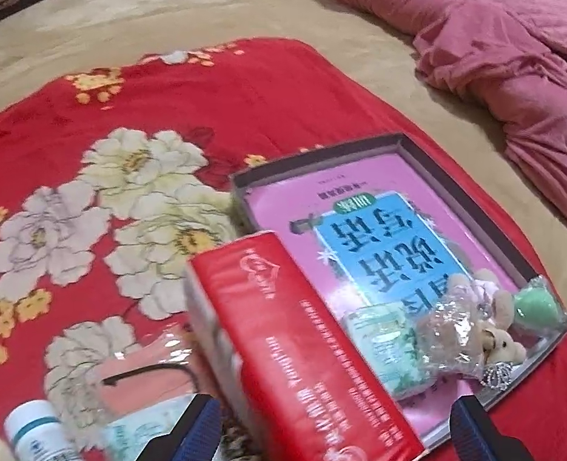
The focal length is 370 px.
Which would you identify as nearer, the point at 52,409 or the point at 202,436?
the point at 202,436

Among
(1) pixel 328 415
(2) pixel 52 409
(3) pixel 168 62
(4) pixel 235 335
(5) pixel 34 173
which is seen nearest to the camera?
(1) pixel 328 415

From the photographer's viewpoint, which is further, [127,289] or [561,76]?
[561,76]

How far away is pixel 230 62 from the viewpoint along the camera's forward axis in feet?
1.918

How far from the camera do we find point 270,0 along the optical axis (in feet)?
3.087

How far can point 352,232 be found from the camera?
0.367 meters

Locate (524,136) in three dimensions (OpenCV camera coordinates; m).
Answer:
(0.347, -0.158, 0.465)

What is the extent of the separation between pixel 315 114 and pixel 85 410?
0.445 metres

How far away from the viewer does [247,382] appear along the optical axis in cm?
19.0

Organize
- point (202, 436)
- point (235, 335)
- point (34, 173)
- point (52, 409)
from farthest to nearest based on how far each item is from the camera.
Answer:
1. point (34, 173)
2. point (52, 409)
3. point (235, 335)
4. point (202, 436)

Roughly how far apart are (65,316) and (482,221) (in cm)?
42.7

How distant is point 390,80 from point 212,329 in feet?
1.953

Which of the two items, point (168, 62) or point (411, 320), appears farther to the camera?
point (168, 62)

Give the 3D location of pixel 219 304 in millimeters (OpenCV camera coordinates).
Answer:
(-38, 42, 216)

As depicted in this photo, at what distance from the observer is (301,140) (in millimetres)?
469

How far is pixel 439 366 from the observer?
234 mm

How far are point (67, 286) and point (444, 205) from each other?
1.344 feet

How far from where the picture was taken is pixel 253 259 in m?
0.240

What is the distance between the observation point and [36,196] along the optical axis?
0.390 m

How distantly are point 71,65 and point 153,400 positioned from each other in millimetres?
721

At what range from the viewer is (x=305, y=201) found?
1.280 feet

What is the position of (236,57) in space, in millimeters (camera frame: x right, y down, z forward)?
(-90, -303, 602)

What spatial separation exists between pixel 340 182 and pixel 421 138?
0.168 metres
